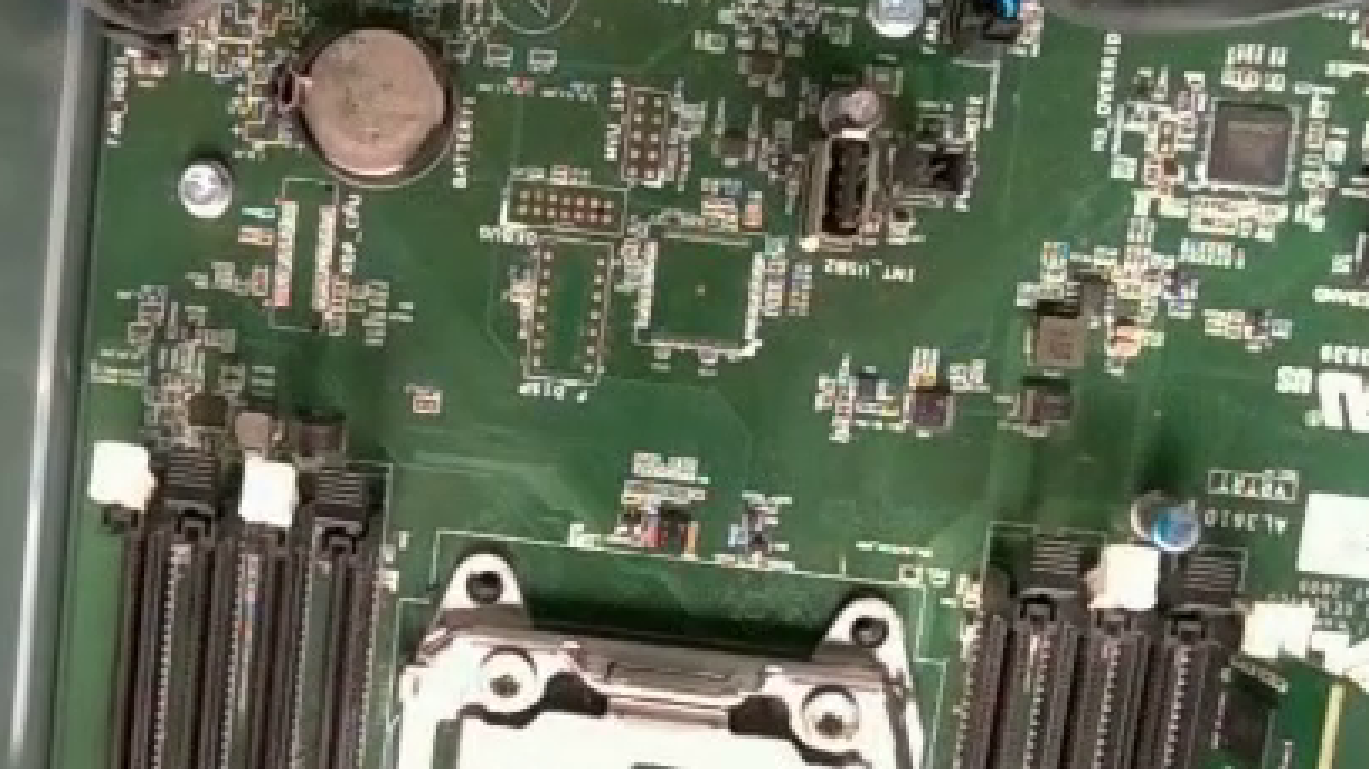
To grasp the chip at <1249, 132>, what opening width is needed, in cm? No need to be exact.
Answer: 1 cm
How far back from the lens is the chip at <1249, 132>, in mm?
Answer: 184 mm
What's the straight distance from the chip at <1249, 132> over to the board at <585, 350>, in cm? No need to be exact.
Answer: 10 cm
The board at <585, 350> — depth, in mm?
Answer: 191 mm
